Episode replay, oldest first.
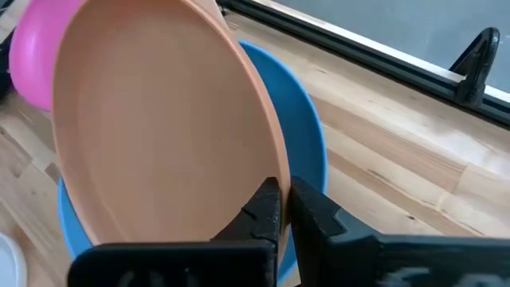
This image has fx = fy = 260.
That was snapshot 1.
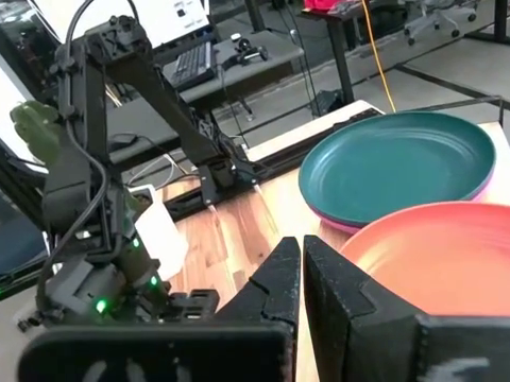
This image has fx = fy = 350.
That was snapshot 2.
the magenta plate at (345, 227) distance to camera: 326 millimetres
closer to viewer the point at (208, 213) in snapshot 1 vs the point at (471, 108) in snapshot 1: The point at (208, 213) in snapshot 1
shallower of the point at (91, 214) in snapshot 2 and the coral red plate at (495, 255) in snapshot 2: The coral red plate at (495, 255) in snapshot 2
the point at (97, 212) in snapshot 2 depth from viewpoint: 350 millimetres
